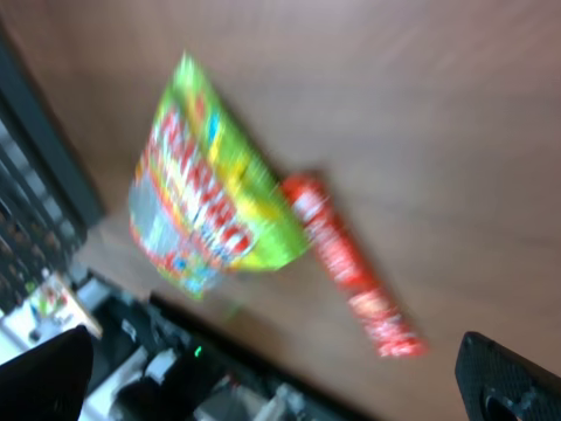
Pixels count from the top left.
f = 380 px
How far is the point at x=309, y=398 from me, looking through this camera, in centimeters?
42.3 centimeters
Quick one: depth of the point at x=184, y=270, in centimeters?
32.7 centimeters
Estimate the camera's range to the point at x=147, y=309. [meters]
0.600 meters
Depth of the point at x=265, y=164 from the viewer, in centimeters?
25.4 centimeters
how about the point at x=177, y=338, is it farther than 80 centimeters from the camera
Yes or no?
No
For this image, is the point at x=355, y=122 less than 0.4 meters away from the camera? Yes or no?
Yes
